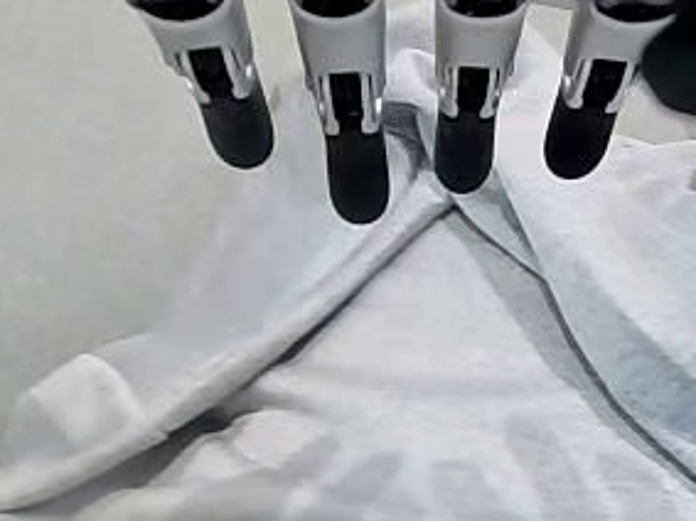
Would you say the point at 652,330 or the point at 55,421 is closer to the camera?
the point at 652,330

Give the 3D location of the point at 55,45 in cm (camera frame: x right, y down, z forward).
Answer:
(-13.7, -10.1, 37.7)

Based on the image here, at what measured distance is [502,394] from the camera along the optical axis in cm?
23.6

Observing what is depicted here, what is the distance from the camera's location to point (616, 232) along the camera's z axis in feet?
0.82

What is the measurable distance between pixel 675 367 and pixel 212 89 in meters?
0.15

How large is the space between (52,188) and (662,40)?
33.7cm

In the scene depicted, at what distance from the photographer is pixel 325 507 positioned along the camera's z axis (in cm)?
22.3

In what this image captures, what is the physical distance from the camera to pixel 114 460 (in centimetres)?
25.8

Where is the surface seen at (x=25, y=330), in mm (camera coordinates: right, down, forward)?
(-137, 30, 339)

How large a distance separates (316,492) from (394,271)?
85mm

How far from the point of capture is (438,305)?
0.865 feet

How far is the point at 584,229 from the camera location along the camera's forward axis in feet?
0.82

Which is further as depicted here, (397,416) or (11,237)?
(11,237)

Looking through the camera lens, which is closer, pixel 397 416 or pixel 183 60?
pixel 183 60

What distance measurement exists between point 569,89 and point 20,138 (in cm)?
28.2

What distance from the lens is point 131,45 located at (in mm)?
396

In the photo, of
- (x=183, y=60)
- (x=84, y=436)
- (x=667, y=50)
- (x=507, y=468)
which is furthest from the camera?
(x=84, y=436)

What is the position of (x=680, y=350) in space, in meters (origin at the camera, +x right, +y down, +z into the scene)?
(0.096, 0.026, 0.216)

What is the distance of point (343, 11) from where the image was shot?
0.13 metres

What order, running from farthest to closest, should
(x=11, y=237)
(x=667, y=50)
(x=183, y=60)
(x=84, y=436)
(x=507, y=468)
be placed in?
(x=11, y=237) > (x=84, y=436) > (x=507, y=468) > (x=183, y=60) > (x=667, y=50)

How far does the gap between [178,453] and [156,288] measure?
0.13 metres

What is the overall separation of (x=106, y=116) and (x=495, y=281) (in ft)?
0.71

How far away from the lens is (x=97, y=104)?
378 mm
